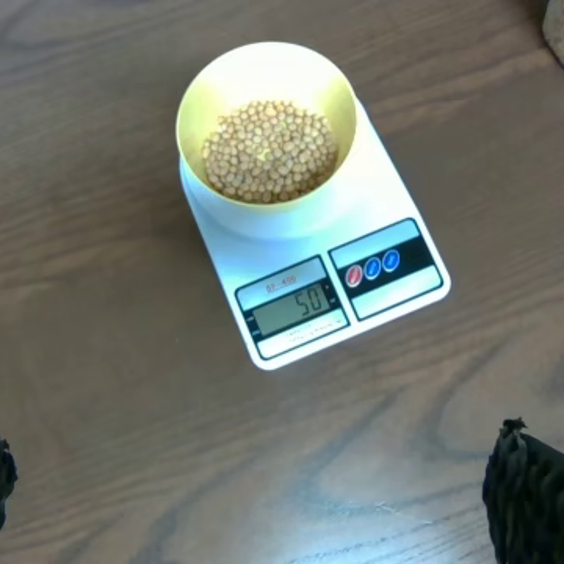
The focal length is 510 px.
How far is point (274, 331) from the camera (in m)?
0.359
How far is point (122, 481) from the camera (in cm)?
35.8
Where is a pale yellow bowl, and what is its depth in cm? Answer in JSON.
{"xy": [265, 71], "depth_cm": 35.6}
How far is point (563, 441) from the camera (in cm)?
34.0
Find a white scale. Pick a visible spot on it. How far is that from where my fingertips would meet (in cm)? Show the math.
Where the fingertips would meet: pixel (247, 462), depth ~ 9.5 cm
White scale: pixel (320, 284), depth ~ 36.3 cm
Ahead = object depth - fingertip depth = 36.3 - 9.5 = 26.8 cm
Right of the fingertips ~ 4.9 cm
Down from the fingertips ~ -3.2 cm
Straight-line distance = sqrt(ahead**2 + right**2 + down**2) = sqrt(26.8**2 + 4.9**2 + (-3.2)**2) = 27.4 cm
